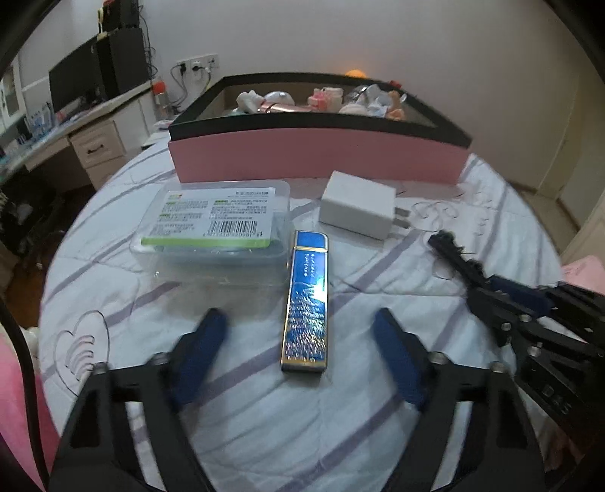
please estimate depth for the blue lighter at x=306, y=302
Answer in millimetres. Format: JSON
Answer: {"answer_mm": 107}
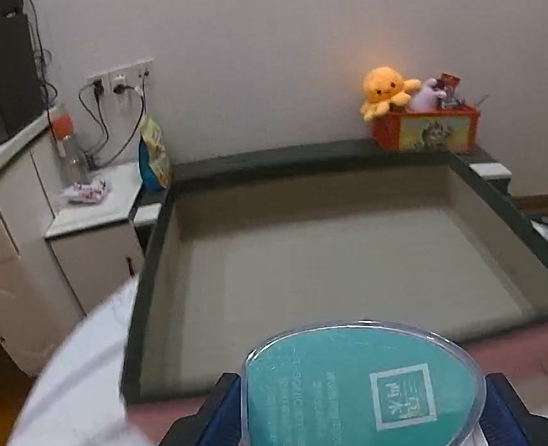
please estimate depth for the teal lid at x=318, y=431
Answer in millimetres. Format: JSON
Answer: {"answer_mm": 89}
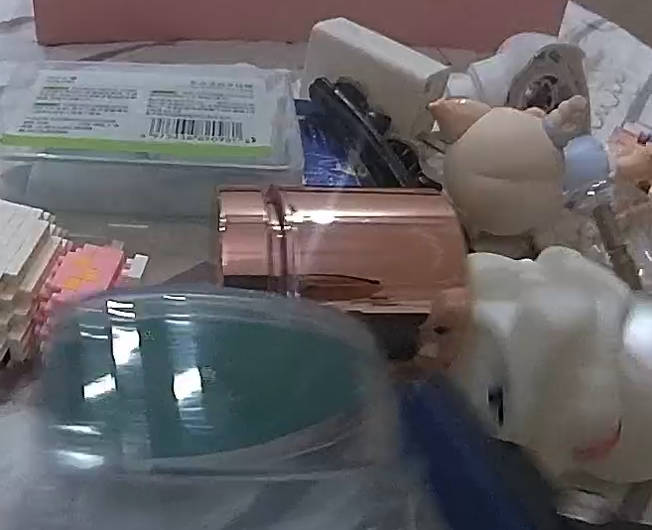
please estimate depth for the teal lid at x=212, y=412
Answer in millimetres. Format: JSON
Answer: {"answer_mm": 89}
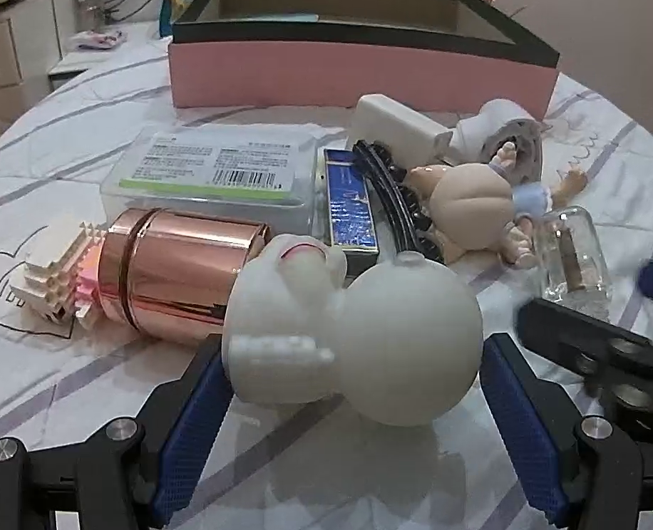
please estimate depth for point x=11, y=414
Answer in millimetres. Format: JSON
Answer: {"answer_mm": 117}
